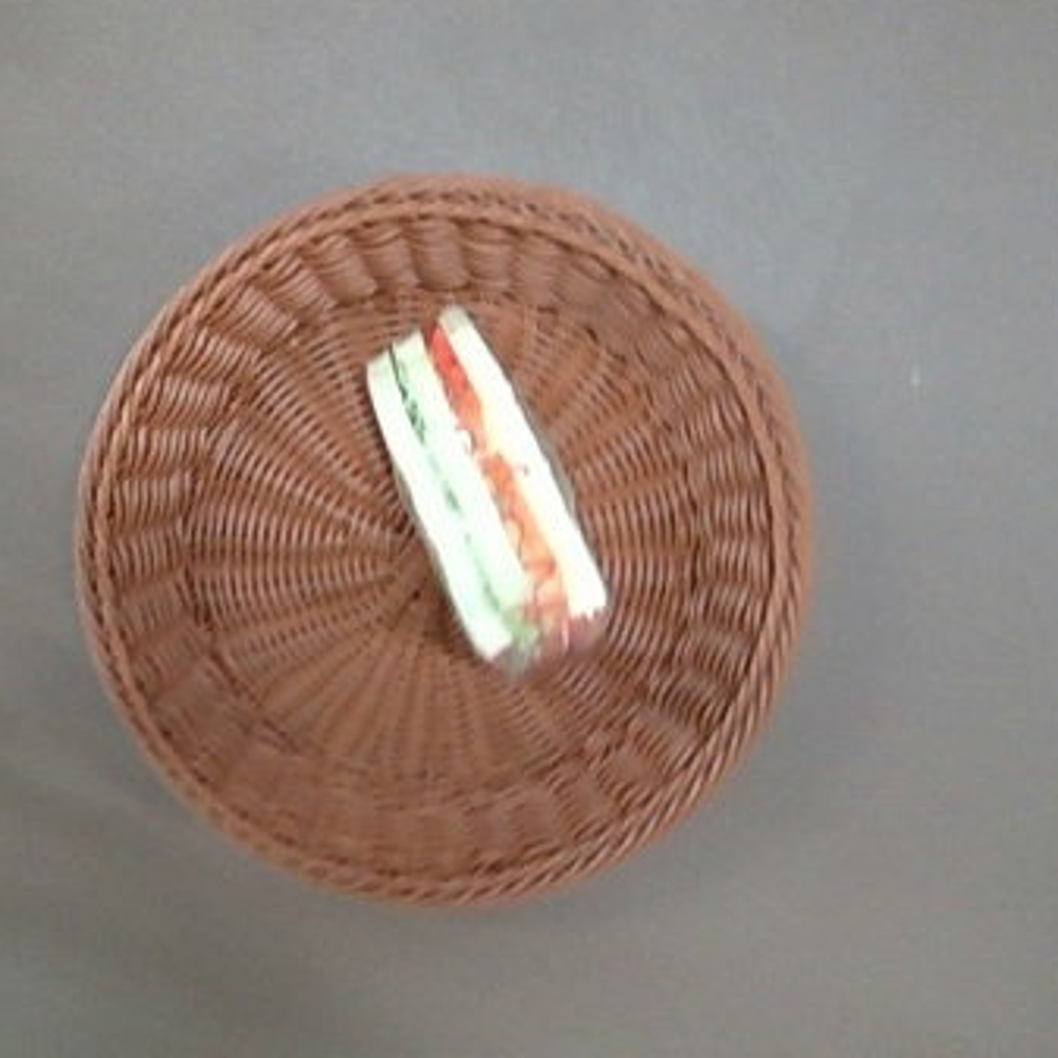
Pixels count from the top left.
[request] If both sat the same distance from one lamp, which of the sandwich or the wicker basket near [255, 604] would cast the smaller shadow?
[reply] the sandwich
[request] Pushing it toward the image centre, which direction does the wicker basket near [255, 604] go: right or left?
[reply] right
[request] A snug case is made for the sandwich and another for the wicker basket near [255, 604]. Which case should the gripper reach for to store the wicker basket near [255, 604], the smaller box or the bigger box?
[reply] the bigger box
